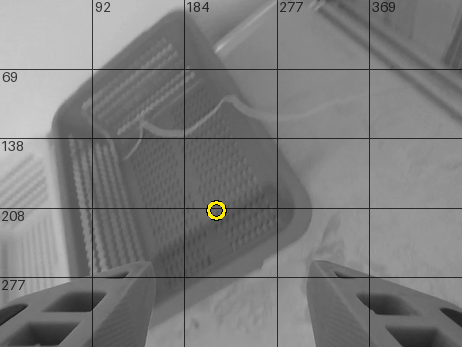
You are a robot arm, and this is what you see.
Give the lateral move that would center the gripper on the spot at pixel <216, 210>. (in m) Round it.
Left: 0.02 m.
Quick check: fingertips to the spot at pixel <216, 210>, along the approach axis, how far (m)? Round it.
0.24 m.
